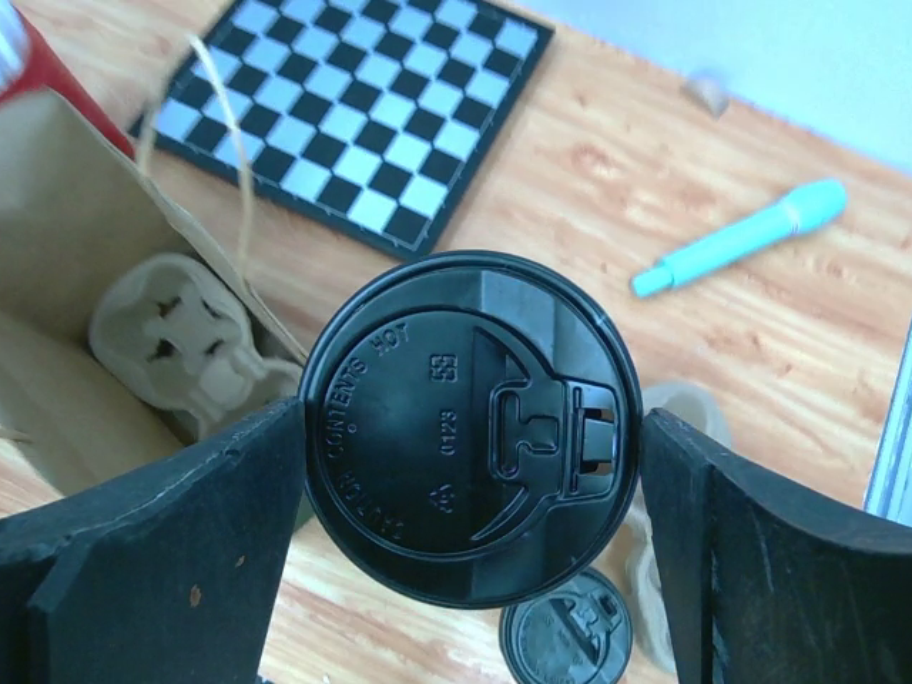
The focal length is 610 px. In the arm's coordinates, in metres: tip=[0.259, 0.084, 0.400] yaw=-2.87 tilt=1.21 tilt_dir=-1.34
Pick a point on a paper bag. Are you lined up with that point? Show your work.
Paper bag: pixel (34, 214)
Going straight down, the gripper lands at: (472, 412)
Error right in the picture: about -0.240 m
Error up in the picture: about 0.146 m
Picture right, in the arm's axes = (cos(yaw), sin(yaw)) = (cos(-2.87), sin(-2.87)) = (-0.963, -0.268)
Picture up, in the arm's axes = (-sin(yaw), cos(yaw)) = (0.268, -0.963)
Move = error right * picture right + error up * picture up = -0.240 * (-0.963, -0.268) + 0.146 * (0.268, -0.963) = (0.270, -0.076) m
Target = tip + move = (0.259, 0.084) + (0.270, -0.076) = (0.529, 0.008) m
Distance to move = sqrt(0.270^2 + (-0.076)^2) = 0.280 m
Lined up (within 0.02 m)? 0.280 >= 0.02, so no
